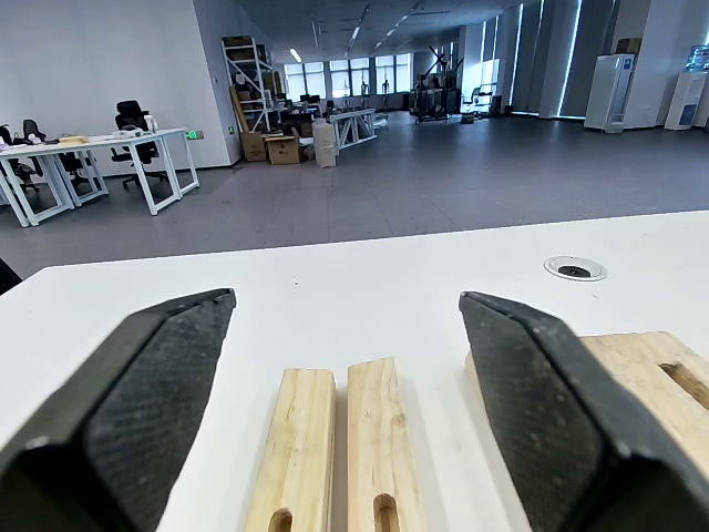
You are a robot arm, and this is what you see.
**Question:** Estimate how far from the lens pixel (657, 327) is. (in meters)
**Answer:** 0.278m, roughly.

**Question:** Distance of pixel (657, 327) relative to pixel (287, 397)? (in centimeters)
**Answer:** Somewhere around 30.4cm.

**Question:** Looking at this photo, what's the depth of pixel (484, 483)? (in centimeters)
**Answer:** Roughly 17.9cm from the viewpoint.

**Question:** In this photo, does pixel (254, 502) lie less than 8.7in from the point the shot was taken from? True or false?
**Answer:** True

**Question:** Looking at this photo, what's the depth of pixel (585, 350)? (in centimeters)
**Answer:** Its depth is about 6.0cm.

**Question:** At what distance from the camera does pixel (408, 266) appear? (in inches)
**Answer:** Somewhere near 16.0in.

